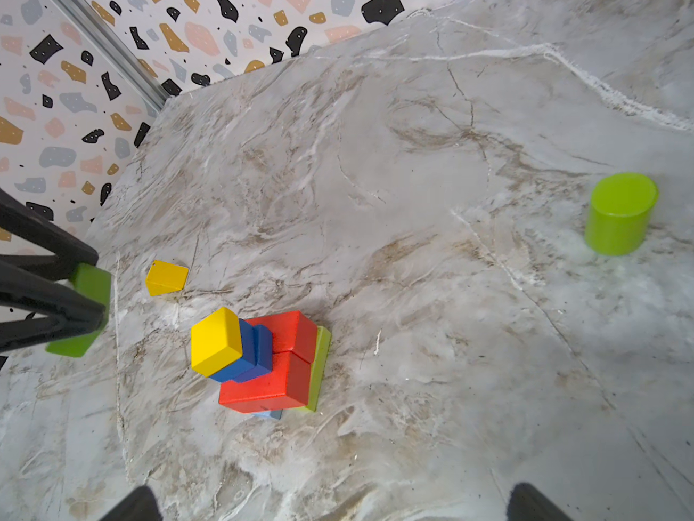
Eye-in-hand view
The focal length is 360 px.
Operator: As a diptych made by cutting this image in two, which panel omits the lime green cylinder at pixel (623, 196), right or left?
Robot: left
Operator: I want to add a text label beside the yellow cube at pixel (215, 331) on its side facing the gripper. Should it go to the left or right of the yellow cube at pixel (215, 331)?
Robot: right
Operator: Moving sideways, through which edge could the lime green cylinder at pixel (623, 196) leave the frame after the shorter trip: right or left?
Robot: right
